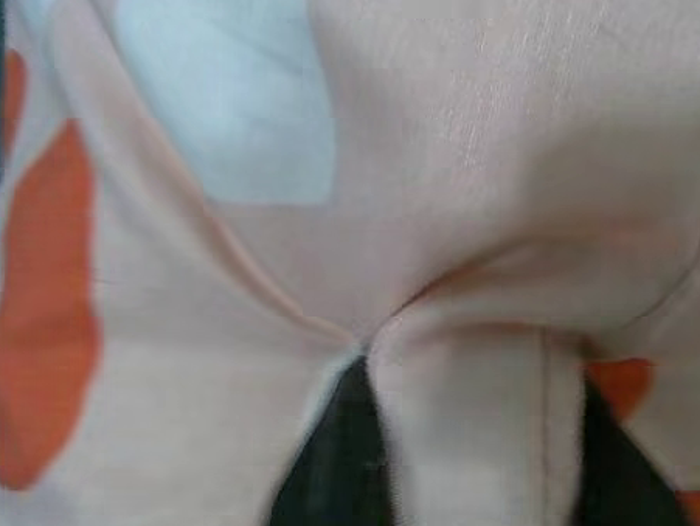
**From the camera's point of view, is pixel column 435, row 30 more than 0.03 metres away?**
Yes

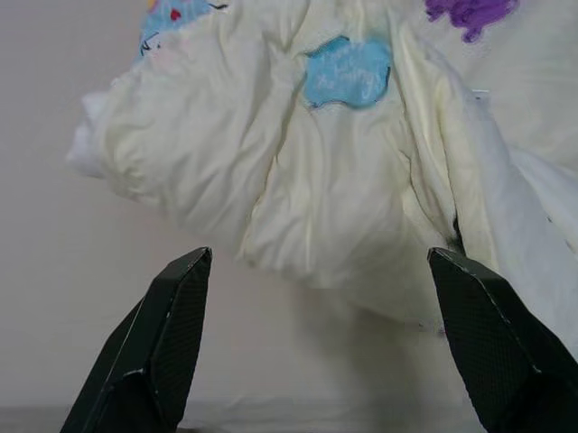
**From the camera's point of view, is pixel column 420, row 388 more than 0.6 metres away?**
No

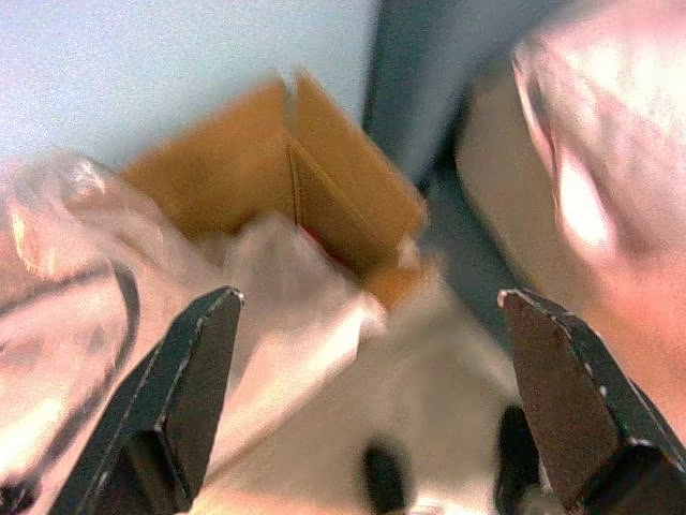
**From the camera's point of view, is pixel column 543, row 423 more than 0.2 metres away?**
No

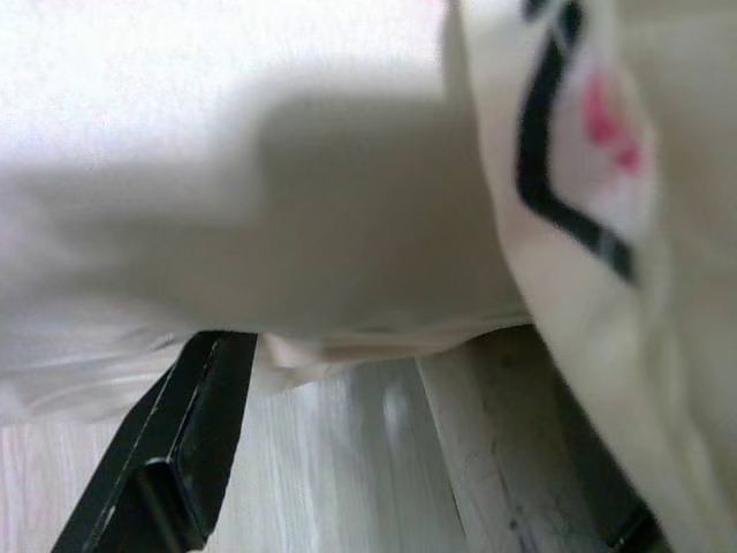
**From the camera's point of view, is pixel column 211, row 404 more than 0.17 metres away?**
No

